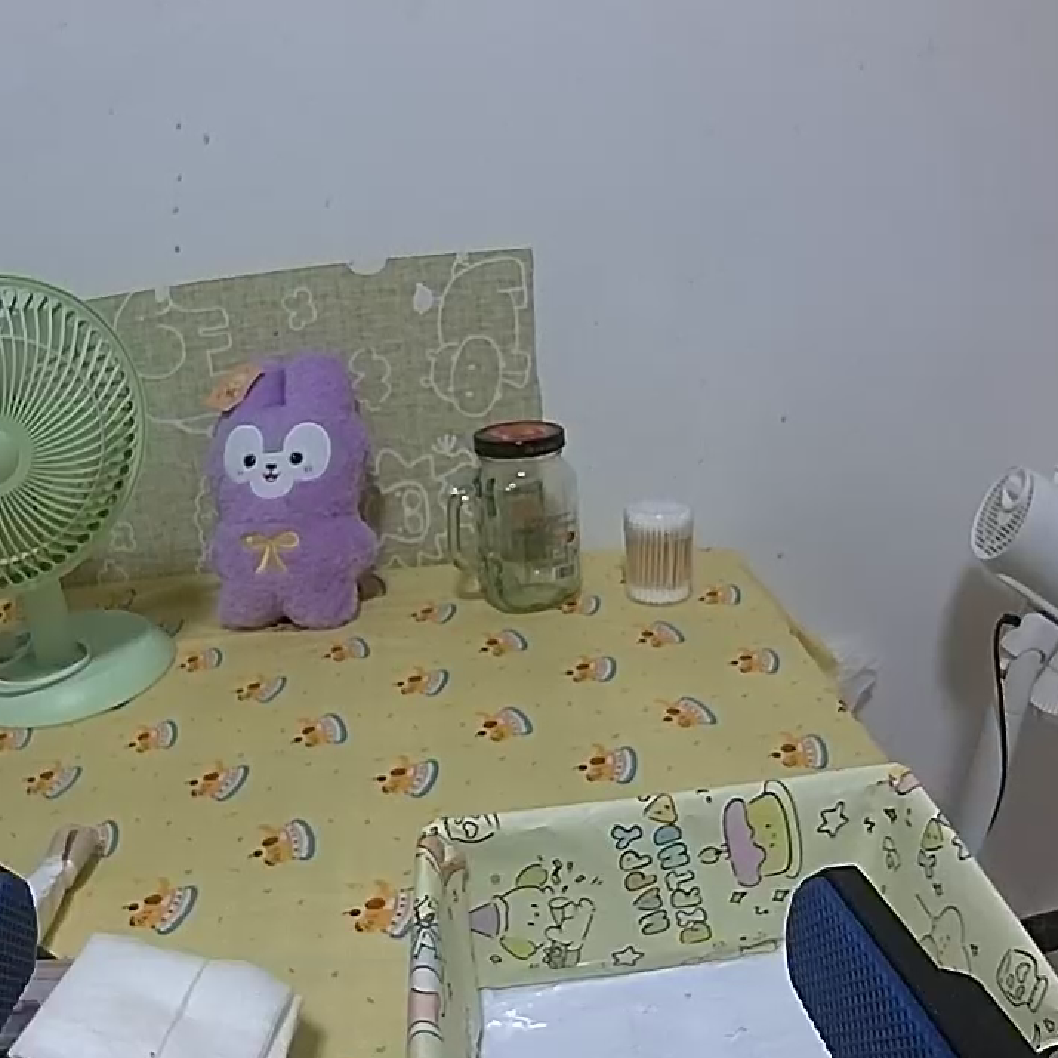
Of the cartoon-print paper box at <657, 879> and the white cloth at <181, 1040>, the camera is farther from the cartoon-print paper box.
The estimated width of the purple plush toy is 122 mm.
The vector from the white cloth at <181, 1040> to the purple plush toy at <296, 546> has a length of 472 mm.
